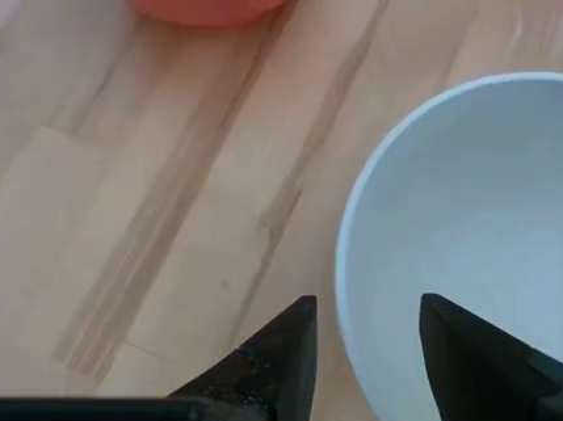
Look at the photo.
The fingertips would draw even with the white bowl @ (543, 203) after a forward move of 0.088 m.
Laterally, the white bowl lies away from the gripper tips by 0.088 m right.
